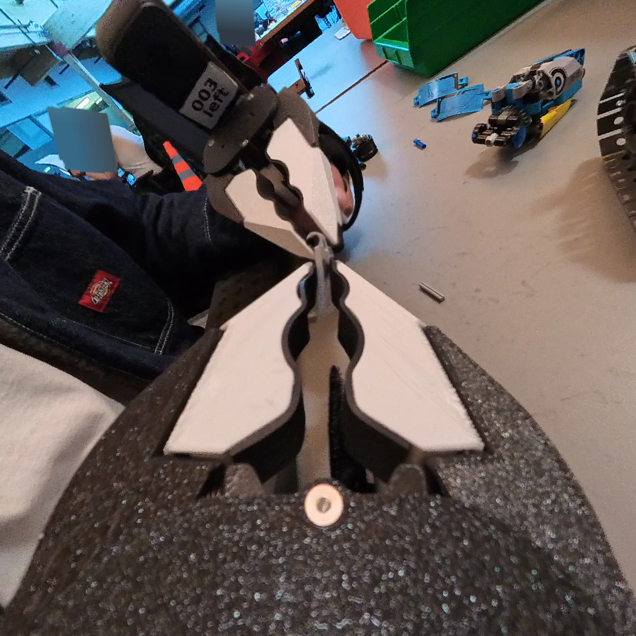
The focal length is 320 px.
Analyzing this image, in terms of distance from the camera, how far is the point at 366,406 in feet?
0.240

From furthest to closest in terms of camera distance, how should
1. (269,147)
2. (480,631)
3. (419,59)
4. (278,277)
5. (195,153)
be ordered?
1. (195,153)
2. (419,59)
3. (278,277)
4. (269,147)
5. (480,631)

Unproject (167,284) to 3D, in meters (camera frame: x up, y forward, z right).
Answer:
(0.047, 0.445, -0.204)

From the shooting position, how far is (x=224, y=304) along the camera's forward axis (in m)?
0.347

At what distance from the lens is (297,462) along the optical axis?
0.685ft

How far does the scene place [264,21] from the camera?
2.886 meters

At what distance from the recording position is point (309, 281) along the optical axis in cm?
12.0

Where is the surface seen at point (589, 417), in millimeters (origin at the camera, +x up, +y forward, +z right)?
(-43, 141, 119)

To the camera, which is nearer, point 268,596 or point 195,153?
point 268,596

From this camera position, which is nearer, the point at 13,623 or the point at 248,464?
the point at 13,623

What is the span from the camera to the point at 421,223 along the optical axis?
0.912ft

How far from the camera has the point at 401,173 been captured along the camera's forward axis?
1.140 ft

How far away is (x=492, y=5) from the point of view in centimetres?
40.1

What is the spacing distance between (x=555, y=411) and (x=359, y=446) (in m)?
0.126

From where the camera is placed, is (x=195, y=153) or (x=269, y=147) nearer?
(x=269, y=147)

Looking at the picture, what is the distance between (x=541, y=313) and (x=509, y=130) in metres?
0.166

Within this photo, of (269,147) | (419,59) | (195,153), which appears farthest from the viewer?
(195,153)

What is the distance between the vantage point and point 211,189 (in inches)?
8.98

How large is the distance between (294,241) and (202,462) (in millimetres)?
126

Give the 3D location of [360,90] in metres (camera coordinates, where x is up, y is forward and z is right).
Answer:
(0.449, 0.610, 0.084)

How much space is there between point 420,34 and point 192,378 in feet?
1.792

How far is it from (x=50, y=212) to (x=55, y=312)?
98 millimetres

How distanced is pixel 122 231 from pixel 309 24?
3.006 metres
